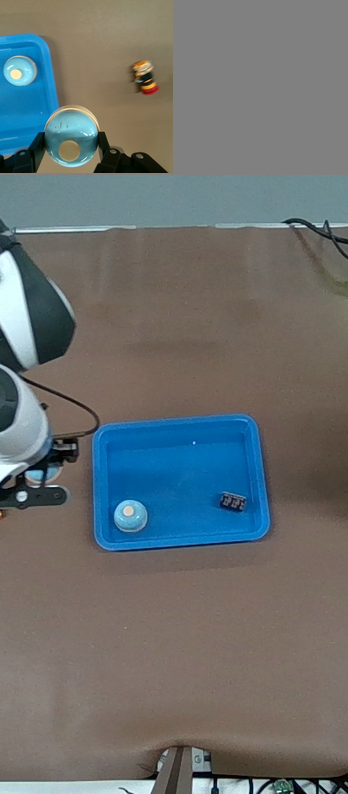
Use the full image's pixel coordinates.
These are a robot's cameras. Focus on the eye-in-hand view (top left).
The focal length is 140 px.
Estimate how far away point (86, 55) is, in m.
0.311
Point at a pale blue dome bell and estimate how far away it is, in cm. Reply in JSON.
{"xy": [71, 138], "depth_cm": 13.0}
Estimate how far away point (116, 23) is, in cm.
29.7
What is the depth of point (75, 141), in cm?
12.9
